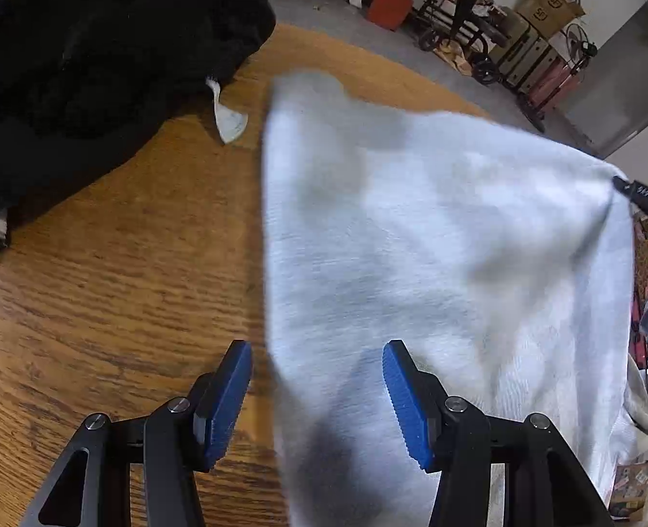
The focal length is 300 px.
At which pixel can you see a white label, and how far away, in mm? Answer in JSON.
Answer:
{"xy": [229, 120], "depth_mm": 178}

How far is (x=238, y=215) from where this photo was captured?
0.163 m

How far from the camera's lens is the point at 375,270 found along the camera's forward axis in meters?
0.151

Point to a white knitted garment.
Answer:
[441, 277]

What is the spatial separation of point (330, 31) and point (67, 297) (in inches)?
65.84

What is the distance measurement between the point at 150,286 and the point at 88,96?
0.118 metres

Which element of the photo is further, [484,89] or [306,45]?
[484,89]

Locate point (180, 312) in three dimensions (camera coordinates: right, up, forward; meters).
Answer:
(-0.073, -0.025, 0.137)

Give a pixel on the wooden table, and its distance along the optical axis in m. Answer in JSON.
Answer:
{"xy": [103, 301], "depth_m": 0.123}

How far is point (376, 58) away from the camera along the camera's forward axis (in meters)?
0.290

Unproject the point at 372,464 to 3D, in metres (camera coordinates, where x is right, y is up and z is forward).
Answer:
(0.023, -0.091, 0.111)

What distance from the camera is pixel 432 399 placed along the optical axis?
0.260ft

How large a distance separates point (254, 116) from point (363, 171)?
9.0 centimetres

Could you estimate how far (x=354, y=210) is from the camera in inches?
6.52

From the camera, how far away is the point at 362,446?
114mm

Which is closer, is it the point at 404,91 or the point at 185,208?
the point at 185,208

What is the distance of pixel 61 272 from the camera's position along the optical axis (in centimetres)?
11.5

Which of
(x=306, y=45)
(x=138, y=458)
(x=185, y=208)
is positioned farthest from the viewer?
(x=306, y=45)

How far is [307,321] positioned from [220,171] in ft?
0.347

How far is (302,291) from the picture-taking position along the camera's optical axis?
0.142m
